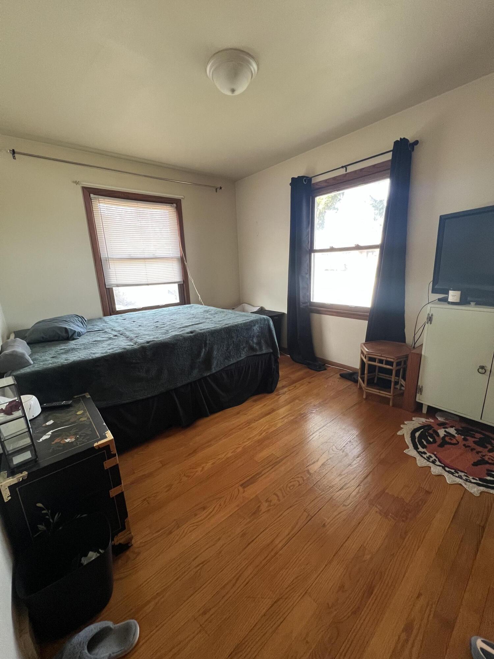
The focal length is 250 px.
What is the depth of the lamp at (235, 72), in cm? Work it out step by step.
Endpoints: (206, 70), (257, 70)
Physical span: about 32.1 cm
Span in pixels = 257 - 206 = 51 px
Distance = focal length * physical span / span in pixels = 250 * 32.1 / 51 = 157.4 cm
